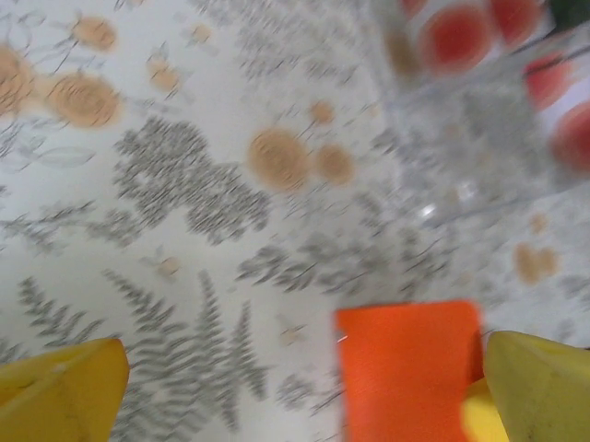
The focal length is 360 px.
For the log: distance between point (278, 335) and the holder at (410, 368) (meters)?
0.079 m
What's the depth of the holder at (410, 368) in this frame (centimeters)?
20.4 cm
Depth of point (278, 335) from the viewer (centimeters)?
19.4 cm
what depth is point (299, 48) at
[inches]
10.0 in
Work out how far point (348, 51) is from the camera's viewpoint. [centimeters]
27.8 cm
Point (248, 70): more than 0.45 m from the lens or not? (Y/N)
N
